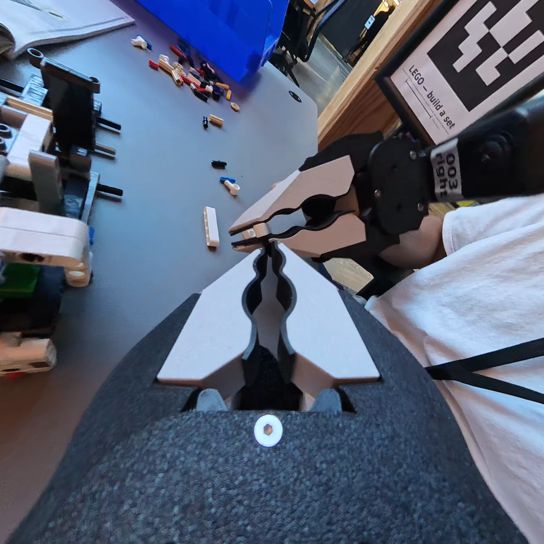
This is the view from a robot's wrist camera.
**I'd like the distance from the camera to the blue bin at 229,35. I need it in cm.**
approx. 32.5 centimeters

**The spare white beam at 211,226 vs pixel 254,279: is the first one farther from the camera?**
yes

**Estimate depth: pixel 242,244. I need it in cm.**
approx. 16.0 centimeters

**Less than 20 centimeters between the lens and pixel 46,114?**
yes

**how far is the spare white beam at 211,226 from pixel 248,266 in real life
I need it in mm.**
approx. 94 millimeters

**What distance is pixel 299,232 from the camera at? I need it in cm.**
approx. 16.2 centimeters

